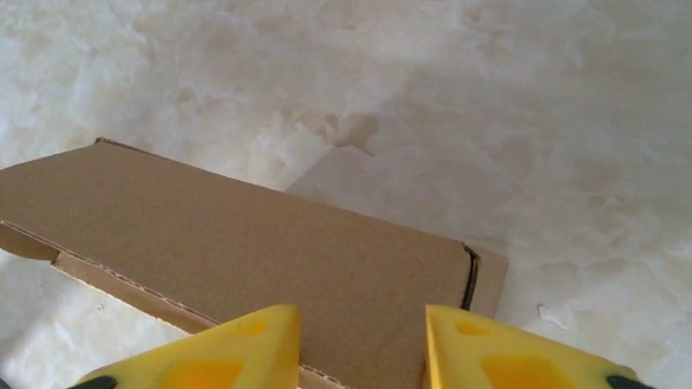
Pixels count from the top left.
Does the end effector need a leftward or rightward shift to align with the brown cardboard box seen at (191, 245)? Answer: left
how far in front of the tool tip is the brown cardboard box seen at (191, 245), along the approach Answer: about 0.045 meters
